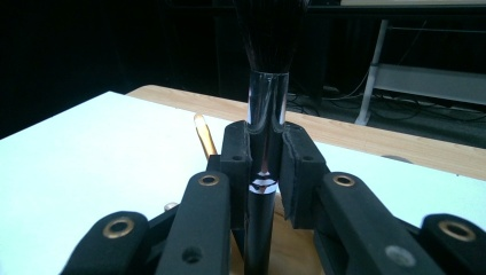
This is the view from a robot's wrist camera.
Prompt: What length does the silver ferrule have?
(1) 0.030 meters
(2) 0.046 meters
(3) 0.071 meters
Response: (2)

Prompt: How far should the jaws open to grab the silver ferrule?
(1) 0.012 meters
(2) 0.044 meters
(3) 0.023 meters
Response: (1)

